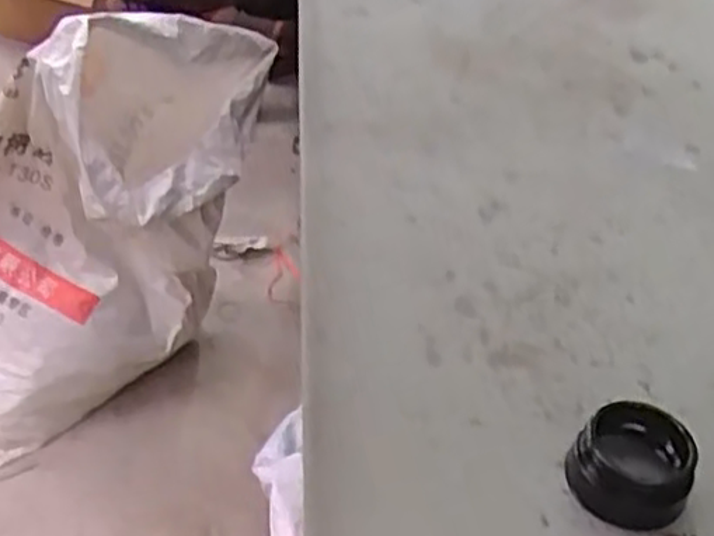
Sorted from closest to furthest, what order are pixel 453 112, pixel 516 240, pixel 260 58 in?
pixel 516 240 < pixel 453 112 < pixel 260 58

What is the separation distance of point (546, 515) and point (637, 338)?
156 millimetres

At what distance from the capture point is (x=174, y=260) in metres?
1.272

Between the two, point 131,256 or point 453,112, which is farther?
point 131,256

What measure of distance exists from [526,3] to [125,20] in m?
0.504

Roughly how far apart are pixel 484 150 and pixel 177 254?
0.671m

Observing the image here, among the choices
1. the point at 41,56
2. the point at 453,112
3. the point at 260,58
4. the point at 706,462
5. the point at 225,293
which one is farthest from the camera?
the point at 225,293

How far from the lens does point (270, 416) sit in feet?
4.412

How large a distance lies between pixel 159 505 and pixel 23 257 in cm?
42.6

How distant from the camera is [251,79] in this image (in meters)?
1.222

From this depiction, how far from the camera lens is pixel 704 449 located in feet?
1.617

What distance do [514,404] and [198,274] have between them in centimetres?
87.2

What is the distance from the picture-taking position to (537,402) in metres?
0.514

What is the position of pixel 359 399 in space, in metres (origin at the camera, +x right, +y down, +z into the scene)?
(0.002, 0.077, 0.507)

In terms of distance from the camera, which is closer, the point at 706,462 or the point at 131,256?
the point at 706,462

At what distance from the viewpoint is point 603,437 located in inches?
18.62

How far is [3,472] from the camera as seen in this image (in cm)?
126.7

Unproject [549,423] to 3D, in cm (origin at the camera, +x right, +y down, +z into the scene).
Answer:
(11.0, 8.9, 50.2)

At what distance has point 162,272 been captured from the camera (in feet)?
4.485

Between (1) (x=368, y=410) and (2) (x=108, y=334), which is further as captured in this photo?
(2) (x=108, y=334)

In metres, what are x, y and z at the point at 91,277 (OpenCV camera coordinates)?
(-0.407, 0.014, 1.338)

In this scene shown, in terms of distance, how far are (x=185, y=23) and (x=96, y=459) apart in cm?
64.7

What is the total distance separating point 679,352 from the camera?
1.833 feet
